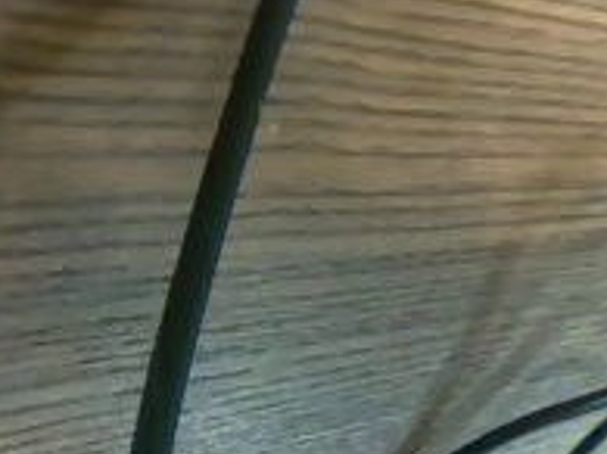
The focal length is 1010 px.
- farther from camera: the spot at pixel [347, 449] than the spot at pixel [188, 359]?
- yes
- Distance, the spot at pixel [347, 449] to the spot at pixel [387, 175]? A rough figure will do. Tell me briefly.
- The distance is about 2 in.
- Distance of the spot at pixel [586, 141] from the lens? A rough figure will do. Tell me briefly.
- 7 in.
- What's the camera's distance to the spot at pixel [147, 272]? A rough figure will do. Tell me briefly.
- The camera is 5 in from the spot at pixel [147, 272].
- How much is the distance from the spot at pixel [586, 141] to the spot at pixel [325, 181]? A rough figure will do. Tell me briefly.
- About 2 in.
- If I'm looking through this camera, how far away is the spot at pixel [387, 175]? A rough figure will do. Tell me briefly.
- Its depth is about 6 in.
